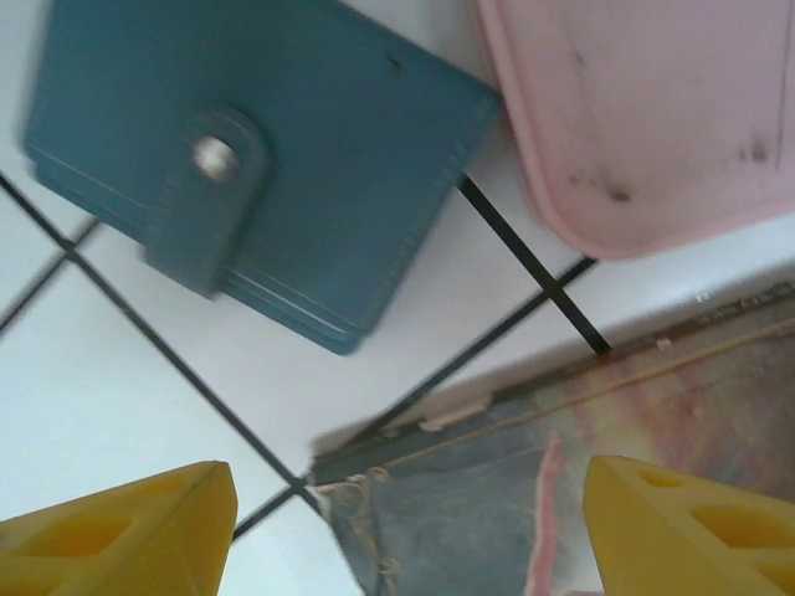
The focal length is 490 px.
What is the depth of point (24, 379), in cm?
15.8
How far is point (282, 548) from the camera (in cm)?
16.2
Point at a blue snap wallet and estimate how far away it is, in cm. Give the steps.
Location: (250, 163)
Edge pixels: (47, 23), (424, 235)
Span in the image = sqrt((424 - 47)^2 + (235 - 23)^2) = 433 px
Actual span: about 10.5 cm
Depth = focal length * actual span / span in the image = 490 * 10.5 / 433 = 11.9 cm
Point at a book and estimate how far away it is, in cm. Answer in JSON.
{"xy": [534, 498], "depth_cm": 14.4}
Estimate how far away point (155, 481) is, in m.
0.08
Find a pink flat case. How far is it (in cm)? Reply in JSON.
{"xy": [646, 112], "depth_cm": 11.4}
